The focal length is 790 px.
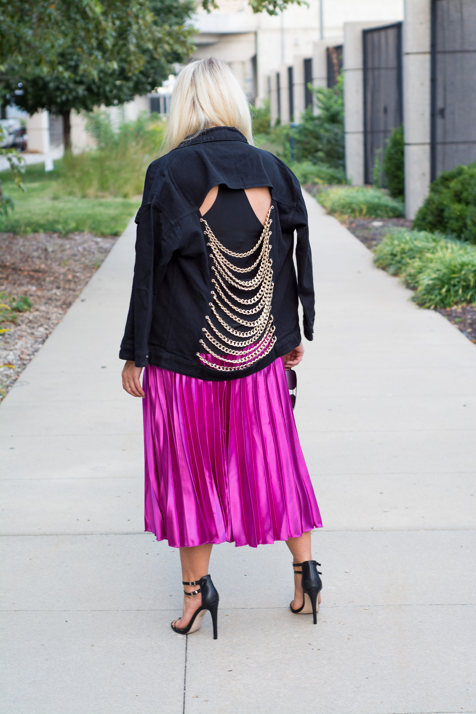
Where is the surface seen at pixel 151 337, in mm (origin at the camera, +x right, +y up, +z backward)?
(-288, 65, -2648)

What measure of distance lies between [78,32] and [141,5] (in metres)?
0.70

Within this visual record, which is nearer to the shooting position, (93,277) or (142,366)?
(142,366)

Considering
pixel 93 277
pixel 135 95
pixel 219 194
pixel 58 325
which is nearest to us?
pixel 219 194

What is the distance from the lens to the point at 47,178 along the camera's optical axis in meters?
22.5

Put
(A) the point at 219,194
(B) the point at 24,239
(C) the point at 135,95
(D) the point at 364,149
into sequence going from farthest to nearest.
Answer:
(C) the point at 135,95
(D) the point at 364,149
(B) the point at 24,239
(A) the point at 219,194

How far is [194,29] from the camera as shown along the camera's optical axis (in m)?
9.36

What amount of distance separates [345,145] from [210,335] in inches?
619

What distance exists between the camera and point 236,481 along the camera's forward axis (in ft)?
8.93

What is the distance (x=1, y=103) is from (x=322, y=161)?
981cm

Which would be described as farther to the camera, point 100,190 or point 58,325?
point 100,190

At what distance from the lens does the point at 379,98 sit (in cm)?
1551

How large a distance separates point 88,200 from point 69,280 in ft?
24.6

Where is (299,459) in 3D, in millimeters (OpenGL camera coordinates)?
(216, -361, -2803)

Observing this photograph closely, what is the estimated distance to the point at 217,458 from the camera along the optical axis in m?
2.70

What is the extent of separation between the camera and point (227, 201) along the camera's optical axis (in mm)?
2557

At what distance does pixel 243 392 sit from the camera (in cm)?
271

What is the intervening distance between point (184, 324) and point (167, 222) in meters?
0.34

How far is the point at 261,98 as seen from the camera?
4594 centimetres

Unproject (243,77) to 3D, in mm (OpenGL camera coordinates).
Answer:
(424, 20430, -57938)

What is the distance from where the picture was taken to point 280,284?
2.79 metres

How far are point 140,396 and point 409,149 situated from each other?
10142 millimetres

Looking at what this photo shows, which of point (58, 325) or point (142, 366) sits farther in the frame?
point (58, 325)
